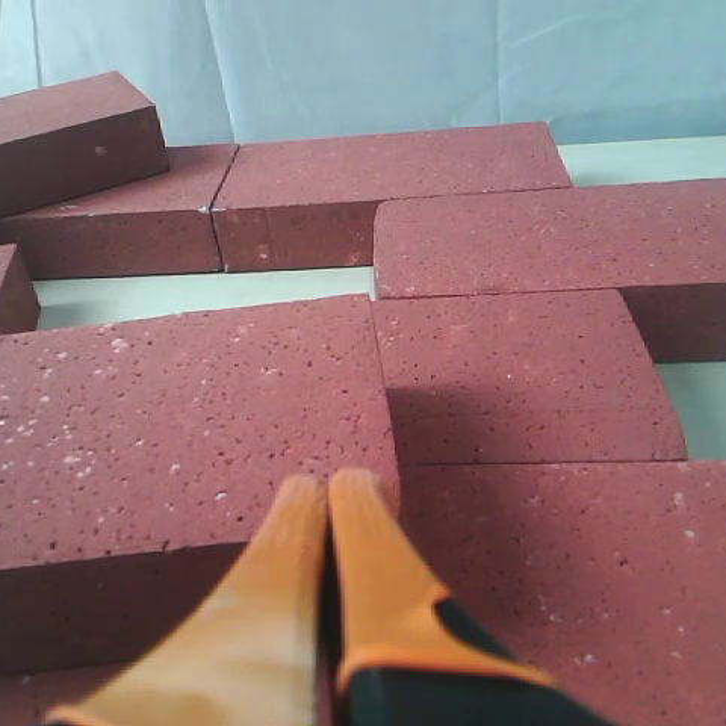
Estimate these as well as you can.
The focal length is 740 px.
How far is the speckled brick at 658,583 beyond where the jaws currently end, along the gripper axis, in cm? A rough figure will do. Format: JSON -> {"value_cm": 10}
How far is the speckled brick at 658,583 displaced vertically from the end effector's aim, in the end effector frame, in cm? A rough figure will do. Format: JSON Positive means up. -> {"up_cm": -9}
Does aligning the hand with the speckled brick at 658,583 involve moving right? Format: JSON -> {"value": true}
